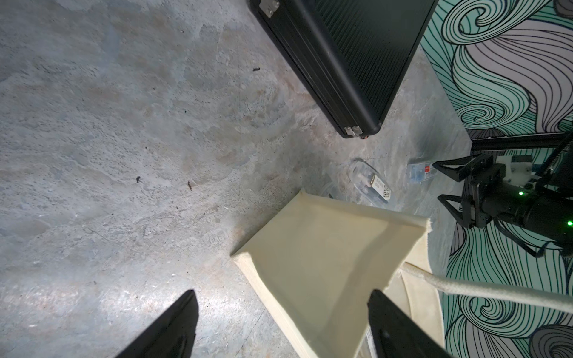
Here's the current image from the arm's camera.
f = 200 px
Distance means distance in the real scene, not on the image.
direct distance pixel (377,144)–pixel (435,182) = 0.309 m.
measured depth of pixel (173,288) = 0.201 m.
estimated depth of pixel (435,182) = 0.558 m.
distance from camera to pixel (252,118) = 0.235 m.
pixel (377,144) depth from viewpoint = 0.384 m.
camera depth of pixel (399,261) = 0.142 m.
